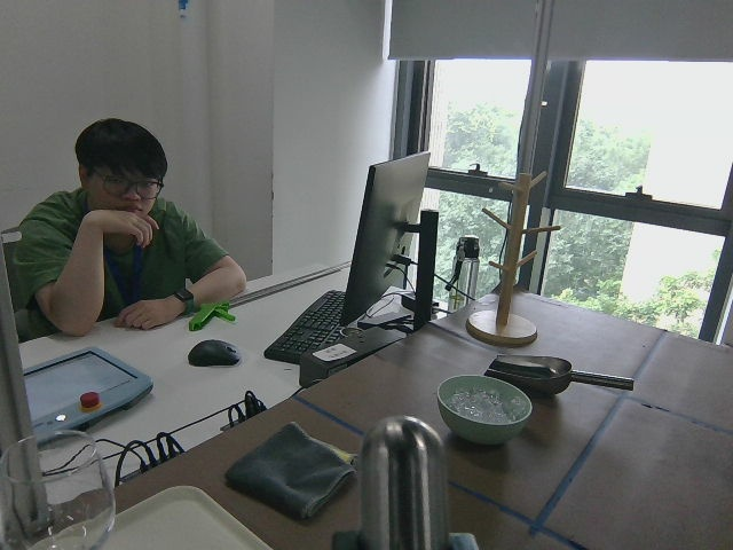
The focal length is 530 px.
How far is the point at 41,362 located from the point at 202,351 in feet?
0.95

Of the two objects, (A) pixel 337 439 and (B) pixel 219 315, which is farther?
(B) pixel 219 315

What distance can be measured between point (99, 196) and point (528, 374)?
0.99 meters

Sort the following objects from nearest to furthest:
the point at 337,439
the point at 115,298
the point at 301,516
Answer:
the point at 301,516 → the point at 337,439 → the point at 115,298

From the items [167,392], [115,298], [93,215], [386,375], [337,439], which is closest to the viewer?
[337,439]

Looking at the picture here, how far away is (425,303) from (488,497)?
57.0 cm

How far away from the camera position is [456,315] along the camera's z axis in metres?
1.07

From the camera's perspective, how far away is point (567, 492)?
0.63 metres

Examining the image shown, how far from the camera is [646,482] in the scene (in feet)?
2.15

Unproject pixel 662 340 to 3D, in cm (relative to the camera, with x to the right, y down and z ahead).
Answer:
(56.5, 12.0, 101.8)

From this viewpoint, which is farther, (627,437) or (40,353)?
(40,353)

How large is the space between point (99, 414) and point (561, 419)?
2.314ft

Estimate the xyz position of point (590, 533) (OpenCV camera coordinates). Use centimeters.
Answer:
(24.3, 27.8, 57.8)

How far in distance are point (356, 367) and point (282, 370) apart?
21.2 centimetres

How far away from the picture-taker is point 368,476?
0.14 m

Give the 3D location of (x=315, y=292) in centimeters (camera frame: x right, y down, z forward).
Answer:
(-13.3, 3.8, 137.2)

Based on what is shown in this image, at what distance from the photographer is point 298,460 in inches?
25.43

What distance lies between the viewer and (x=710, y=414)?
0.80 m

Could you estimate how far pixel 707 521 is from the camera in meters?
0.60

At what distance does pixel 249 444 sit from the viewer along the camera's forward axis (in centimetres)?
67.8

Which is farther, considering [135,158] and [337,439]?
[135,158]

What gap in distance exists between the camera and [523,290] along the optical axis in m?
1.21

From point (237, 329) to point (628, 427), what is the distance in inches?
30.56
